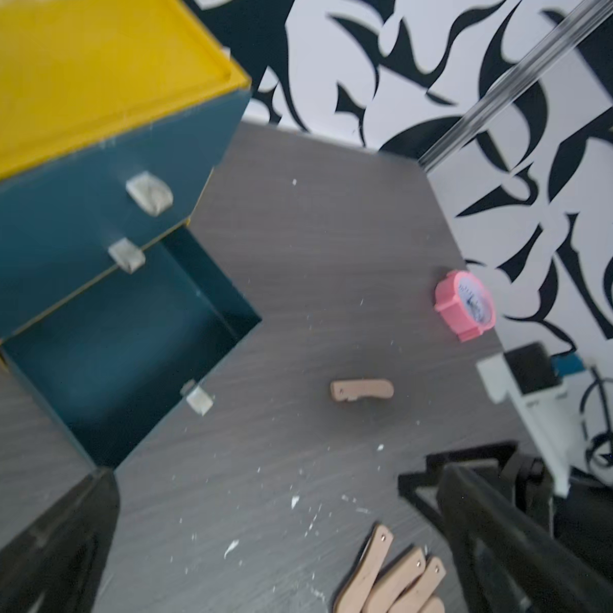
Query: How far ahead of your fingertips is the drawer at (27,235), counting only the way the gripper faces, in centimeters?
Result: Looks like 9.5 centimeters.
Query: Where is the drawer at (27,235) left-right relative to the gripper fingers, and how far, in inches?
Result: Around 4.6 inches to the left.
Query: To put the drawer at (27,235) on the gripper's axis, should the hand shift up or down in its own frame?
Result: Shift up.
